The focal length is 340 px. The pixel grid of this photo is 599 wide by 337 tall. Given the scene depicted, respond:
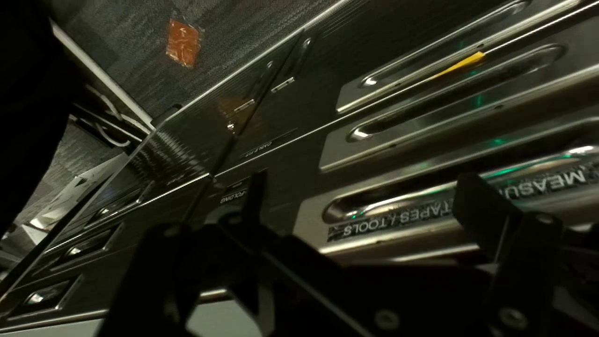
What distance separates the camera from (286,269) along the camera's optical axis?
0.085 m

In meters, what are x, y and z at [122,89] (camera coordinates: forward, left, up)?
(1.433, 0.740, 0.335)

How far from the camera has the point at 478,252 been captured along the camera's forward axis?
15.8 centimetres

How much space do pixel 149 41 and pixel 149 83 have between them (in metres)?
0.188

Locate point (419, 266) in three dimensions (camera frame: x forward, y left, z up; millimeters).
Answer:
(95, -33, -27)

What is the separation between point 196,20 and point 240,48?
6.49 inches

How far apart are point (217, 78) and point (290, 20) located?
37.4cm

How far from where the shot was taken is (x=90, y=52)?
1.344 metres

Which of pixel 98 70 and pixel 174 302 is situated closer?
pixel 174 302

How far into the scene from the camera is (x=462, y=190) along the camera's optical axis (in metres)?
0.156

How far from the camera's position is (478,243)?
14.1 cm

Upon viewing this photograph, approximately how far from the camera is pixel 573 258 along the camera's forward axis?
0.369ft

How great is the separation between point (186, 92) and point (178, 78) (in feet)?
0.206

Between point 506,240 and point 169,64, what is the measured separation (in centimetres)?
136.6

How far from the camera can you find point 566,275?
11.5 cm

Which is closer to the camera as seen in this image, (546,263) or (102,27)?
(546,263)

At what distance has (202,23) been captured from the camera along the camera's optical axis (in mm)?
1135

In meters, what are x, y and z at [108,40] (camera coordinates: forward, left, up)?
(1.282, 0.716, 0.485)

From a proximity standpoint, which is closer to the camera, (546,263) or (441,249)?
(546,263)

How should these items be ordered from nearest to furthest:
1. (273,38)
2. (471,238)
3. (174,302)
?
(174,302) → (471,238) → (273,38)

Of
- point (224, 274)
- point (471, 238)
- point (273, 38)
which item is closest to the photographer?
point (224, 274)

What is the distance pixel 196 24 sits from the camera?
3.750ft

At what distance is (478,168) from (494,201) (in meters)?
0.076
